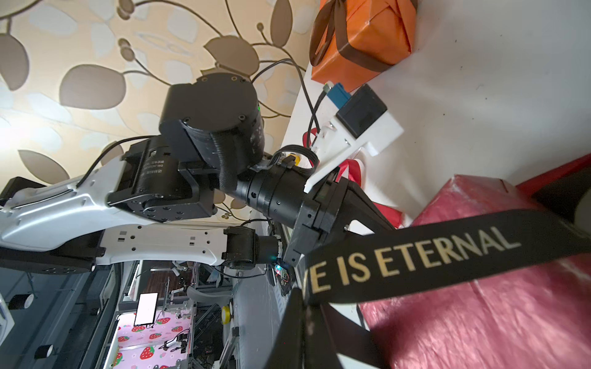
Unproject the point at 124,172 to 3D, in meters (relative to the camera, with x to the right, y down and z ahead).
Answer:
(-0.188, -0.009, 0.221)

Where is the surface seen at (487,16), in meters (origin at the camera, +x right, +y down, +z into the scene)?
(0.169, -0.138, 0.186)

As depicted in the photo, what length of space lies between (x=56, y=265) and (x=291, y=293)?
0.40 metres

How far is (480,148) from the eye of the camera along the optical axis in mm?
179

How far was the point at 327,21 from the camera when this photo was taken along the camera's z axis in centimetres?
29.7

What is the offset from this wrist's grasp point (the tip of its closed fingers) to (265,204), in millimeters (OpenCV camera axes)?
(-35, -28, 112)

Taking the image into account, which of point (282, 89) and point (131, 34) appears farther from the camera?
point (282, 89)

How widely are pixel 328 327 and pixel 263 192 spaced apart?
0.15m

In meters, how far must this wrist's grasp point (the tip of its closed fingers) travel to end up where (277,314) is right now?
0.47

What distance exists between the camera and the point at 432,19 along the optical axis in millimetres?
234

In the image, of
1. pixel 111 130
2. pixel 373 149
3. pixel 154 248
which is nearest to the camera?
pixel 373 149

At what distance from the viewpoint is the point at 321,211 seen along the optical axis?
0.589 feet

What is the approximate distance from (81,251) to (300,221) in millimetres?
371

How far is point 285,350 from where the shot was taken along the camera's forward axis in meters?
0.06

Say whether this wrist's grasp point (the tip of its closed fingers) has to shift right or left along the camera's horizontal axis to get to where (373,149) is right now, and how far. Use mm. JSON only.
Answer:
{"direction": "right", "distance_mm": 58}

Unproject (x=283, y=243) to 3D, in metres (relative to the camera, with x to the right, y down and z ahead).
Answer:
(-0.040, 0.144, 0.512)

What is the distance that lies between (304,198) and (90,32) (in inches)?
25.87

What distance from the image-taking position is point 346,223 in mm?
202

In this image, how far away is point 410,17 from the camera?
0.816 feet

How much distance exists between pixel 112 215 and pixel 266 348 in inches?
19.36

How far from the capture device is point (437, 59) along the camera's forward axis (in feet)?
0.73

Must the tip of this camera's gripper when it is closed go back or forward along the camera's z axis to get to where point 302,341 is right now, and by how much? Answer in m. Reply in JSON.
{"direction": "back", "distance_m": 0.028}

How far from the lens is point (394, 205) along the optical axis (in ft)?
0.81

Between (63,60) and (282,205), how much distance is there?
67.6 cm

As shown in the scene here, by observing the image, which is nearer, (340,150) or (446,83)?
(340,150)

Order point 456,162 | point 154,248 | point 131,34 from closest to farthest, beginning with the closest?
point 456,162 → point 154,248 → point 131,34

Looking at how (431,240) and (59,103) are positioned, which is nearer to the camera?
(431,240)
